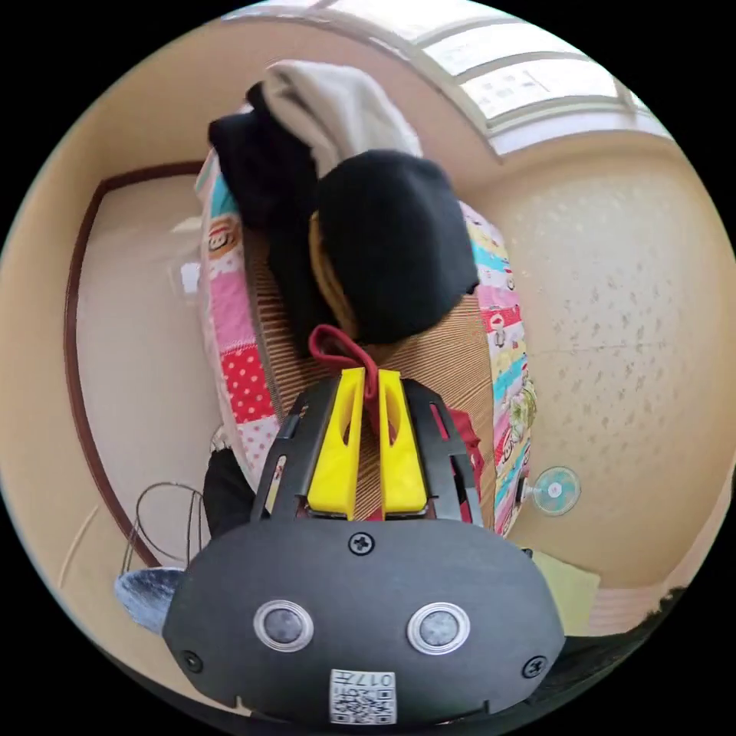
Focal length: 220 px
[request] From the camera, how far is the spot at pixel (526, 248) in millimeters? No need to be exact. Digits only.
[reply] 1112
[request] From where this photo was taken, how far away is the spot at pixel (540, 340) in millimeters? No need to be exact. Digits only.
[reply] 1225
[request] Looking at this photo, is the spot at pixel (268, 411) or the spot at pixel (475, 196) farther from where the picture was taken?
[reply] spot at pixel (475, 196)
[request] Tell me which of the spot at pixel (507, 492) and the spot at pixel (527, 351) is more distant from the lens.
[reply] spot at pixel (527, 351)
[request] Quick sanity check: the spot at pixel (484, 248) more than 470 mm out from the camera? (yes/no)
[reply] yes
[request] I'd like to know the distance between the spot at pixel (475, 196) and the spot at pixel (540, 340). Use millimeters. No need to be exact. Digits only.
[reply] 1206
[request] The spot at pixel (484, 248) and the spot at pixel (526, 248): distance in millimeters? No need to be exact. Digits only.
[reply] 539
